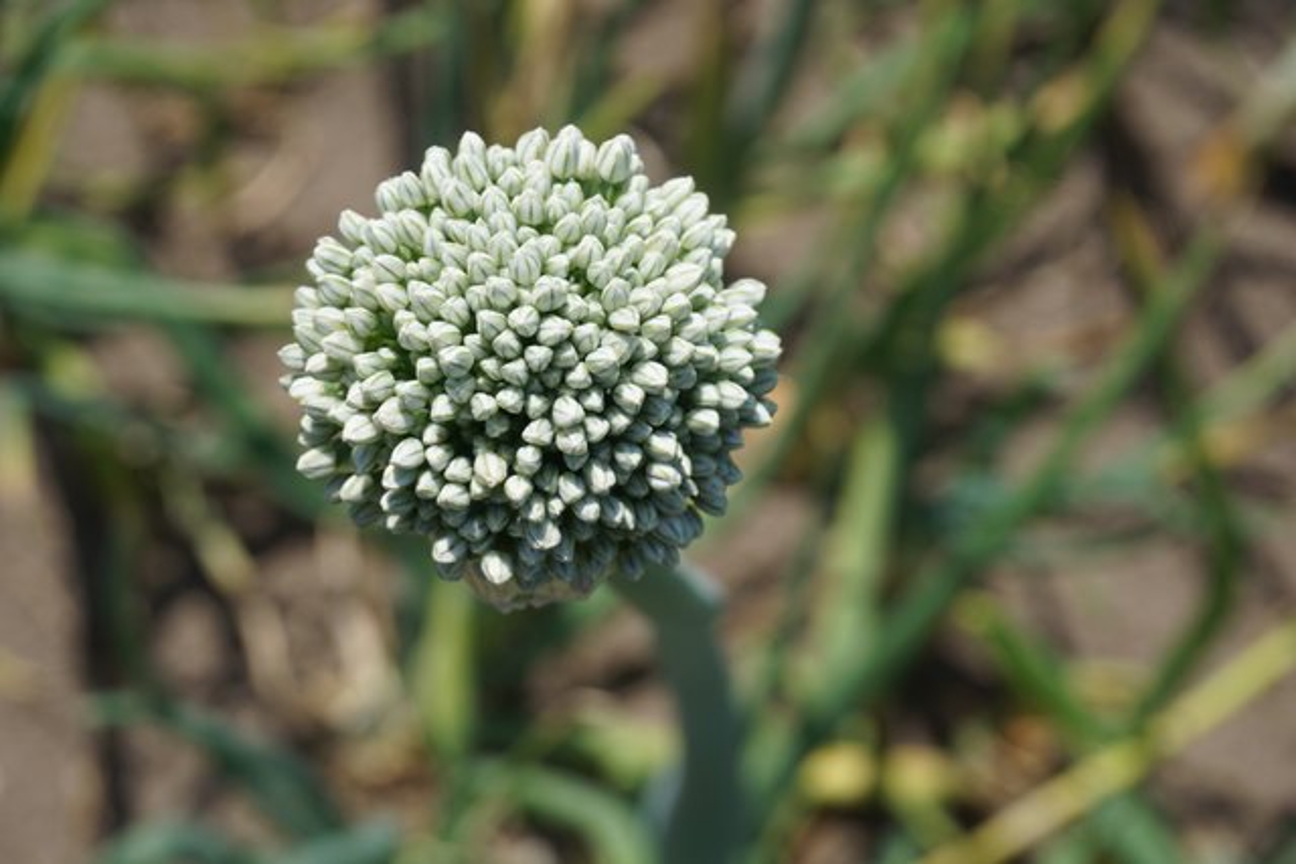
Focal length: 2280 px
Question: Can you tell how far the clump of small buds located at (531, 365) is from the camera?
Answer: It's about 28.2cm away.

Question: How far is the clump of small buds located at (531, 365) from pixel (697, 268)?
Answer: Looks like 2.6cm.

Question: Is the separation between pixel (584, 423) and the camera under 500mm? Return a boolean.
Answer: True

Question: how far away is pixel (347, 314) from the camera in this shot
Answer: Estimated at 28.6cm.

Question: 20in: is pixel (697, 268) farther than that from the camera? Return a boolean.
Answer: False

